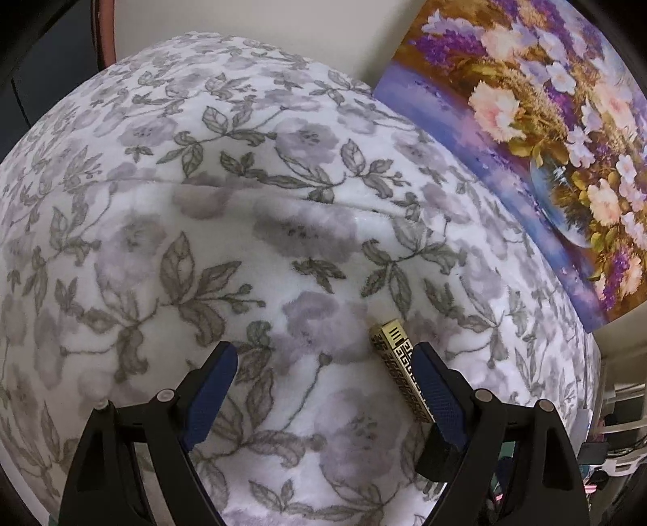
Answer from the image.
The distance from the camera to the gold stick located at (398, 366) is 5.8 in.
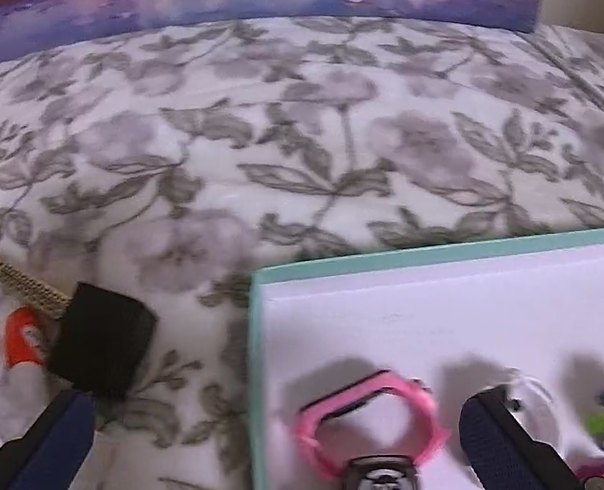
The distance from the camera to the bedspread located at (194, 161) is 11.2 in.
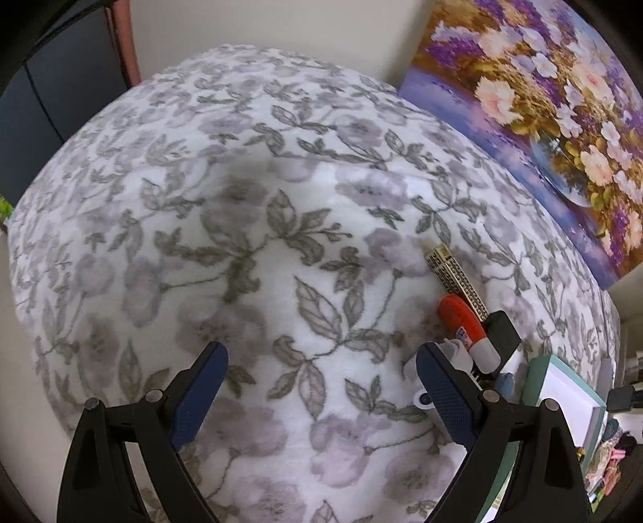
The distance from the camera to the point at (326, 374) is 6.9 in.
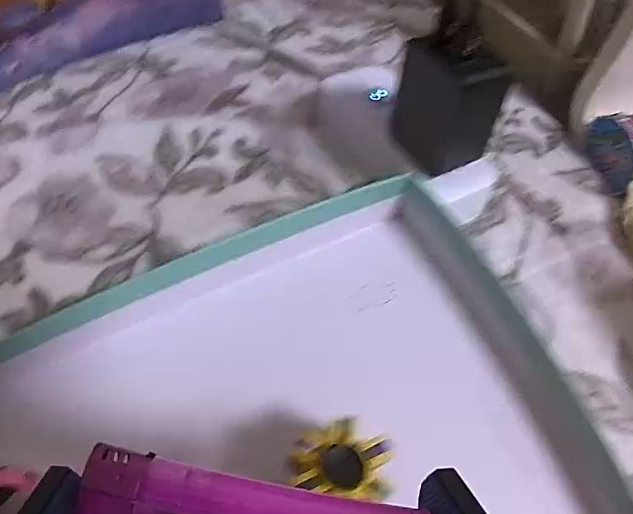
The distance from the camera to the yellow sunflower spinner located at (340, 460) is 6.5 in.
